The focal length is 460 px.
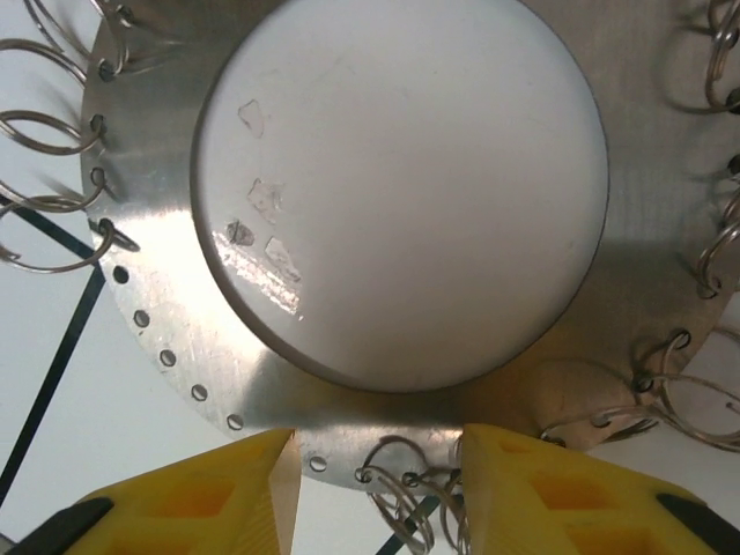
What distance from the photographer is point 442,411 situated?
0.106 metres

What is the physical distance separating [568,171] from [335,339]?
6.1 cm

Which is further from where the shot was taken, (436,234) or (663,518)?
(436,234)

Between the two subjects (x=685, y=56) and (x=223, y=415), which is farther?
(x=223, y=415)

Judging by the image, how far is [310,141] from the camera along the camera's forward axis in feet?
0.315

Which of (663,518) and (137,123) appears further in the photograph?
(137,123)

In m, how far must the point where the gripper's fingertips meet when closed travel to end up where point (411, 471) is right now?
0.023

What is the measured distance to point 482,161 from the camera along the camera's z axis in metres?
0.092

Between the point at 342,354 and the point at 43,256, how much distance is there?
0.079 meters

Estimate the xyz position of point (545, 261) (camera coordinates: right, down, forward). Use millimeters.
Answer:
(36, -4, 95)

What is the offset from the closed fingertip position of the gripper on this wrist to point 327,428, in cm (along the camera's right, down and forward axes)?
(-1.2, 0.1, 1.9)

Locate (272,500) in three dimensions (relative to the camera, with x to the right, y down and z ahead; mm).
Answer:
(-15, 35, 72)

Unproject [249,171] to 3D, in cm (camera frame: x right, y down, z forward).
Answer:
(-2.6, -2.4, 10.0)

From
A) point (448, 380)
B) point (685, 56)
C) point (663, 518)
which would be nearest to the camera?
point (663, 518)

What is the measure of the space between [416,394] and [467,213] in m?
0.043

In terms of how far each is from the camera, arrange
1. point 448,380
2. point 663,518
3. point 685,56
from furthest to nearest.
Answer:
point 448,380 > point 685,56 > point 663,518

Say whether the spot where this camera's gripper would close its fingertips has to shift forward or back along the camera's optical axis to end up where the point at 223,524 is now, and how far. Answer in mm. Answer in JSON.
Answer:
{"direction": "back", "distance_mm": 34}

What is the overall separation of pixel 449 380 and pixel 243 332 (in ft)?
0.162

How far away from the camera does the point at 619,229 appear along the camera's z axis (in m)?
0.090

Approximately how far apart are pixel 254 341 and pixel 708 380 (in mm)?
100

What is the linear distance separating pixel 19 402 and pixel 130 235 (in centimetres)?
6.3

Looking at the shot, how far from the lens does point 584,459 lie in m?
0.073

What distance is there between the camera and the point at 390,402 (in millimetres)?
107

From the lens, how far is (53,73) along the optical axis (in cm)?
10.0

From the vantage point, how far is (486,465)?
0.246 feet

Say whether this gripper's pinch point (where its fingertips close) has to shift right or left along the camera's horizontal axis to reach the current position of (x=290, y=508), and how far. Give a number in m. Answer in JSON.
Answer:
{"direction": "left", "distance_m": 0.017}

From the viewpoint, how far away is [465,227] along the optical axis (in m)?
0.095
